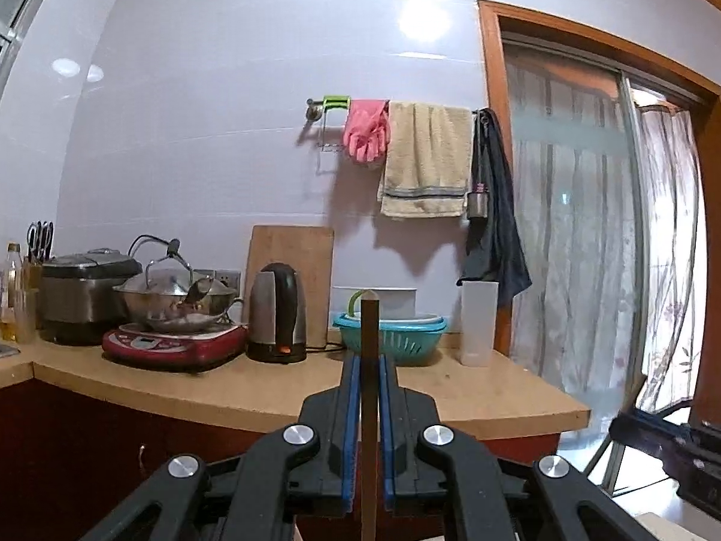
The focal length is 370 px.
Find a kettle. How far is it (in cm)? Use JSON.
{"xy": [278, 314], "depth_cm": 82.0}
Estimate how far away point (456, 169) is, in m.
1.036
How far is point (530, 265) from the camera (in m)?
1.368
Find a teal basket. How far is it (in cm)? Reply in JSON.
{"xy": [408, 344], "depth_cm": 84.3}
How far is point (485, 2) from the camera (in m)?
1.110
